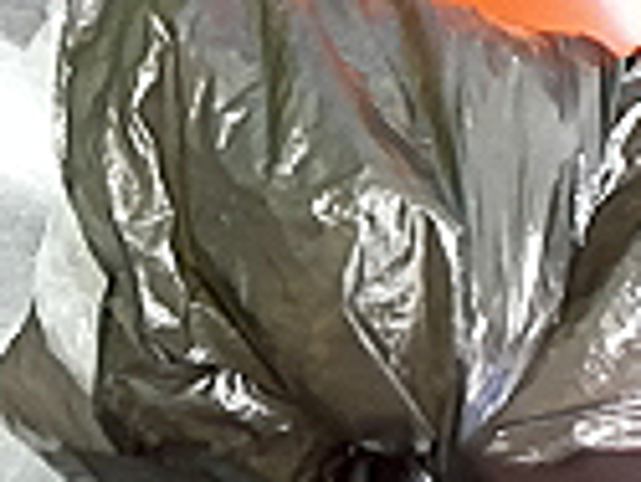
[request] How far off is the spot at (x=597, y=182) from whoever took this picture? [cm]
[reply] Along the camera's viewing axis, the spot at (x=597, y=182) is 13.5 cm out.
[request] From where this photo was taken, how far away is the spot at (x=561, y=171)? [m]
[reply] The spot at (x=561, y=171) appears at a camera distance of 0.129 m.
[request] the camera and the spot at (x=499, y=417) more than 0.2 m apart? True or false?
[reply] False.
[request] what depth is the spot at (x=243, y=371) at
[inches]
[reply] Measured from the camera, the spot at (x=243, y=371) is 5.6 in away.
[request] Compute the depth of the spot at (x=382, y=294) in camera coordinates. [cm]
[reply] In camera coordinates, the spot at (x=382, y=294) has a depth of 11.8 cm.
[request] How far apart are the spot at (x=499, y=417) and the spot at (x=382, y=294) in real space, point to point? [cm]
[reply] The straight-line distance between the spot at (x=499, y=417) and the spot at (x=382, y=294) is 4.4 cm.
